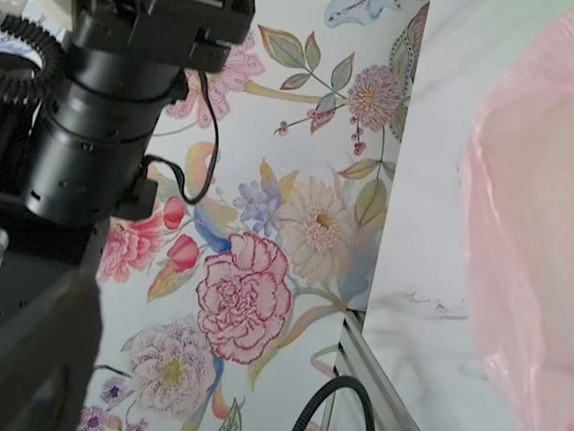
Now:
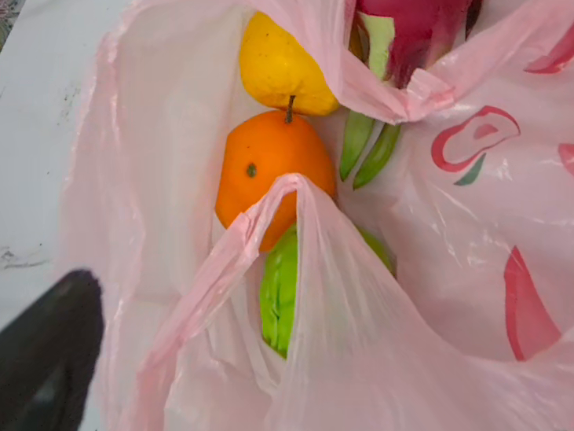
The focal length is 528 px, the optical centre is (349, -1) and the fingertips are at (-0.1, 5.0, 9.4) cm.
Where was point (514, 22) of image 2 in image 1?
out of view
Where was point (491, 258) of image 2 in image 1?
out of view
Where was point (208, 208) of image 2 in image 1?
out of view
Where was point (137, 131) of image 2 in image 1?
[515, 214]
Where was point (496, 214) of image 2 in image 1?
out of view
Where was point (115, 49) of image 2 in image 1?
[479, 146]
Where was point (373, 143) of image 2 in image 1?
out of view
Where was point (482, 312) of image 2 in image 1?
out of view
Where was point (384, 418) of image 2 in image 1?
out of view
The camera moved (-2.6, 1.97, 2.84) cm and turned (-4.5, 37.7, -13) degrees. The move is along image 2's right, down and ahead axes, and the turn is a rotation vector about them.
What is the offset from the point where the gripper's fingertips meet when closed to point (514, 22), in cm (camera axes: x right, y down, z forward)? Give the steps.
Match in image 1: out of view, so can't triangulate
Depth by eye ≈ 20.8 cm
Right of the camera = (x - centre x) × depth / focal length = (514 - 349) × 20.8 / 528 = 6.5 cm
Down from the camera = (y - centre y) × depth / focal length = (22 - (-1)) × 20.8 / 528 = 0.9 cm
From the fingertips = (right, down, depth) - fingertips = (6.5, 0.9, 20.8) - (-0.1, 5.0, 9.4) = (6.6, -4.1, 11.4) cm
Between the fingers? no
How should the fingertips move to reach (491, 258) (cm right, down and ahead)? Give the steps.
Match in image 1: out of view, so can't triangulate
Depth by eye ≈ 26.3 cm
Right of the camera ≈ 7.1 cm
Down from the camera ≈ 12.1 cm
From the fingertips = (right, down, depth) - fingertips = (7.1, 12.1, 26.3) - (-0.1, 5.0, 9.4) = (7.2, 7.1, 16.9) cm
Between the fingers? no
